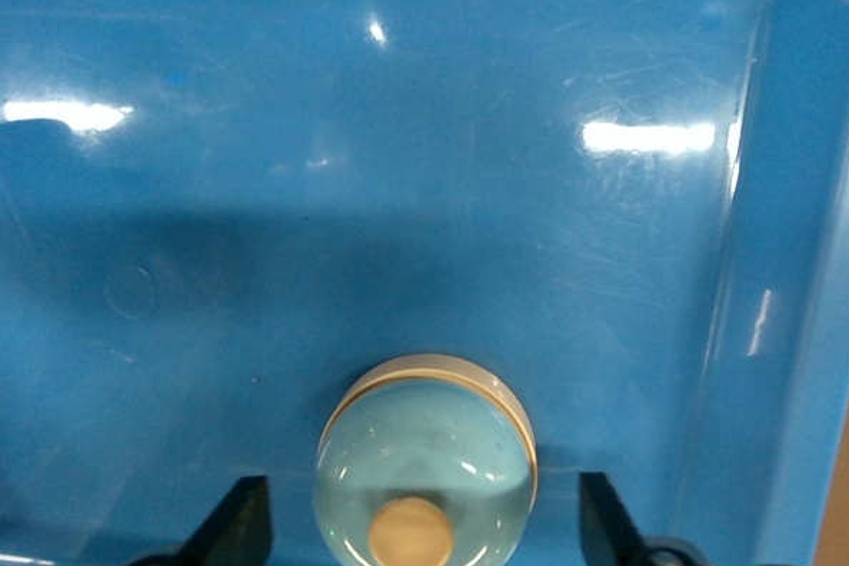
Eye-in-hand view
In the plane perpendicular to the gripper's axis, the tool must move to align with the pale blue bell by 0.2 centimetres right and 1.8 centimetres up.
